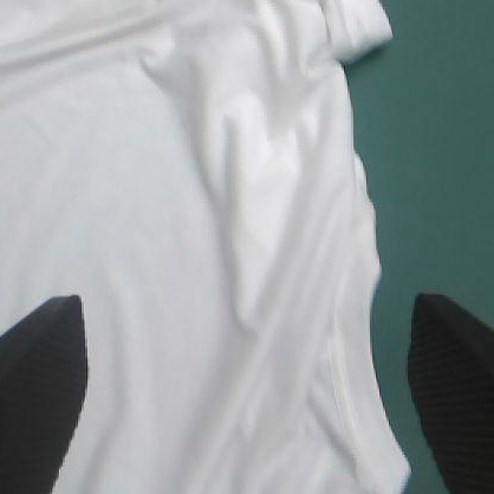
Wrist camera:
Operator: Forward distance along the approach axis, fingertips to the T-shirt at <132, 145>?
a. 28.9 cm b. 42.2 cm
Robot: a.
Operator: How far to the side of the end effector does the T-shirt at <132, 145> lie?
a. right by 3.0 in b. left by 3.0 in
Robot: b.
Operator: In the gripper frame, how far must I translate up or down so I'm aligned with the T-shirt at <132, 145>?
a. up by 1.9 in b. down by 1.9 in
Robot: b.
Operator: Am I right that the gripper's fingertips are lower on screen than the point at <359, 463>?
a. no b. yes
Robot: a.
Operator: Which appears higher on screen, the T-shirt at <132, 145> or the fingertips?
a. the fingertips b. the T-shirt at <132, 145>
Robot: b.
